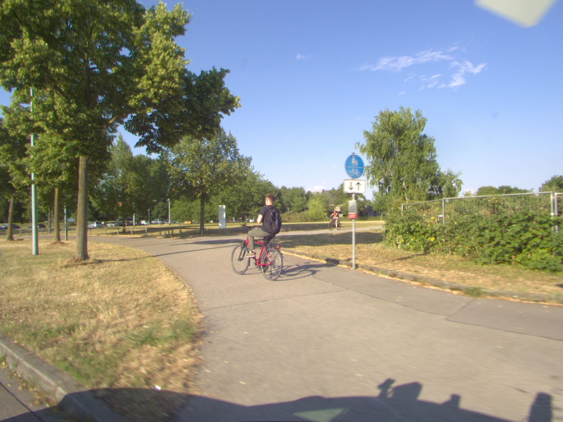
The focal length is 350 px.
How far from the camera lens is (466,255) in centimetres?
1089

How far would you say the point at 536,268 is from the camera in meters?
8.96

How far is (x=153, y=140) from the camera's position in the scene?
1312 cm

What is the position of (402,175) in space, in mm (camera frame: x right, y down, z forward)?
(11278, -3203, 32442)

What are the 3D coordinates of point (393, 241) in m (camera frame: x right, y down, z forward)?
(4.82, 1.25, 14.98)

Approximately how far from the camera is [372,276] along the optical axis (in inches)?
310

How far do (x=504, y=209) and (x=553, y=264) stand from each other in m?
2.38

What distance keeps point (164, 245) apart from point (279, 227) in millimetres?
11597

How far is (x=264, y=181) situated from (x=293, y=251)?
152 feet

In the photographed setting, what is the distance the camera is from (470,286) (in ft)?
21.8

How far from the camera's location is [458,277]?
25.3 feet

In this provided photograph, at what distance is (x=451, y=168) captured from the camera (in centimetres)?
3367

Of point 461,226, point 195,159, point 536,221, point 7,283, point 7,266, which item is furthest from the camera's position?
point 195,159

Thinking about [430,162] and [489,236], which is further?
[430,162]

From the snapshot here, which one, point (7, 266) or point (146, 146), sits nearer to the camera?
point (7, 266)

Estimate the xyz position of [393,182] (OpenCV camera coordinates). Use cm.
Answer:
(1077, -261, 3353)

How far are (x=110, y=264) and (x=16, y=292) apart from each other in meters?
3.94

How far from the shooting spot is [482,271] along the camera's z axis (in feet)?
28.5

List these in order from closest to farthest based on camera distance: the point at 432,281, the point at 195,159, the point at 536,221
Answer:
the point at 432,281
the point at 536,221
the point at 195,159

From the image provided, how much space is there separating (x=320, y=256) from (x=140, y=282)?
5.34 metres

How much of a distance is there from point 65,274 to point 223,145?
58.2 ft

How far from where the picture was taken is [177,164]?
24.0 meters
